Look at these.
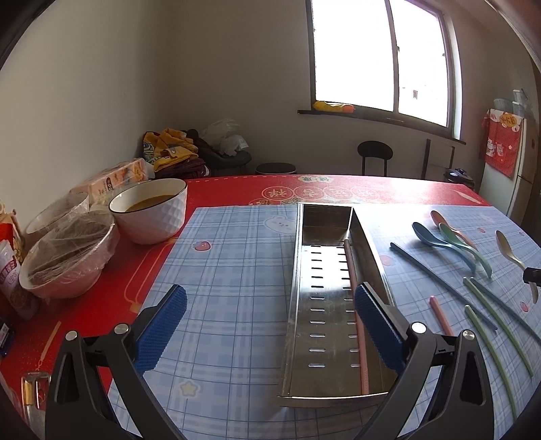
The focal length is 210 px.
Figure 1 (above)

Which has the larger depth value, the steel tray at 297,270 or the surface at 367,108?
surface at 367,108

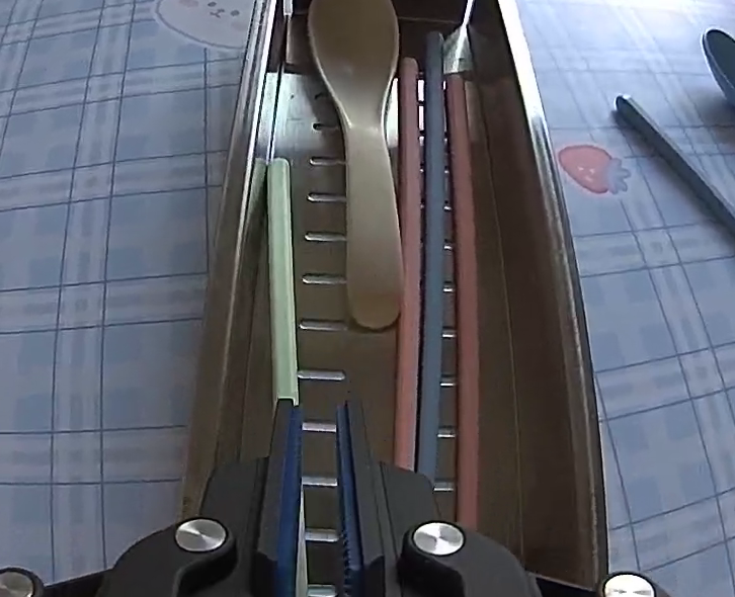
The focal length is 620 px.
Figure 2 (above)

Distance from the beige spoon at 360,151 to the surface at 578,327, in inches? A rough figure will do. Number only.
4

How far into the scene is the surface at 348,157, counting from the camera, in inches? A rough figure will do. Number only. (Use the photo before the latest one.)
49

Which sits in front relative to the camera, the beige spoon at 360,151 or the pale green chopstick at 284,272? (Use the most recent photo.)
pale green chopstick

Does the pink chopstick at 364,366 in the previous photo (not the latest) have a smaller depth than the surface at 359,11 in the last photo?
Yes

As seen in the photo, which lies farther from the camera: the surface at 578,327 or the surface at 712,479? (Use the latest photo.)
surface at 712,479

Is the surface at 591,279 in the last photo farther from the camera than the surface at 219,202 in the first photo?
No

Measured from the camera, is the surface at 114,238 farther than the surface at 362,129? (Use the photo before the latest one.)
No

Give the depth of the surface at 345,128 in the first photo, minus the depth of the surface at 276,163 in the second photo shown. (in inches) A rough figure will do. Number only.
38

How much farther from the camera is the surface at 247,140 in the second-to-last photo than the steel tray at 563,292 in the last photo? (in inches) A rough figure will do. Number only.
40

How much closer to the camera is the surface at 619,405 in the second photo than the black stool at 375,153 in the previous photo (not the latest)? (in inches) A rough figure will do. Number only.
38

